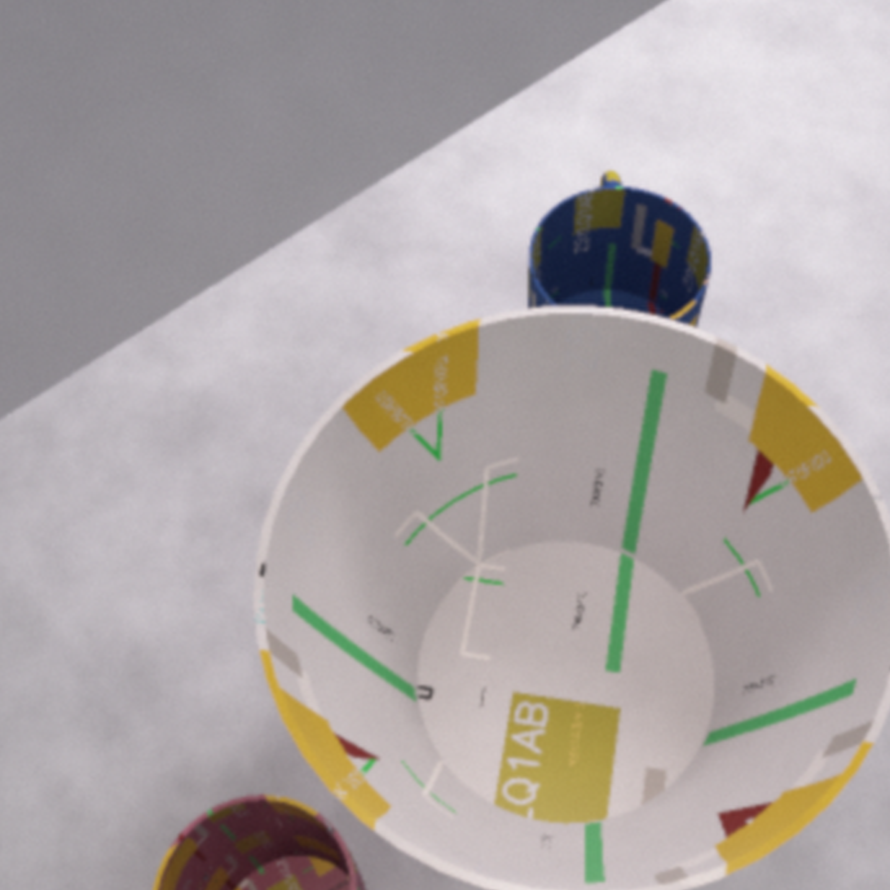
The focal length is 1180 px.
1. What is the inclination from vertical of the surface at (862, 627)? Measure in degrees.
20°
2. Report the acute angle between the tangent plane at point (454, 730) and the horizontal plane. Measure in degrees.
0°
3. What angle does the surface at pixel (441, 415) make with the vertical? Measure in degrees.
22°
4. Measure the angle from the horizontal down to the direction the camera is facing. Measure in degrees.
59°
